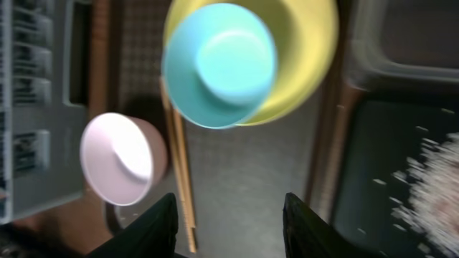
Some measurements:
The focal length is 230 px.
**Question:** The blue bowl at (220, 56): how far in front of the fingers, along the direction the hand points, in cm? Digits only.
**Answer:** 20.9

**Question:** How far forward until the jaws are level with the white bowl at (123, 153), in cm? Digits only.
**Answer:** 22.7

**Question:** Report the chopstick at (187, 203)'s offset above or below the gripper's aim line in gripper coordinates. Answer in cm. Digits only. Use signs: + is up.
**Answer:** -15.3

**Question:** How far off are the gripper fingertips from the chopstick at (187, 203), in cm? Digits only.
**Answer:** 23.8

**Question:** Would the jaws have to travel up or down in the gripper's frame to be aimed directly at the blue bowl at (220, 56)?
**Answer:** up

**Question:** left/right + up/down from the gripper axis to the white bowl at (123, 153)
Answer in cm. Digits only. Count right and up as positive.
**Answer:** -15.7, -10.8

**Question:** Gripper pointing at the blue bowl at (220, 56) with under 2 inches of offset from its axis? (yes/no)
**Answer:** Yes

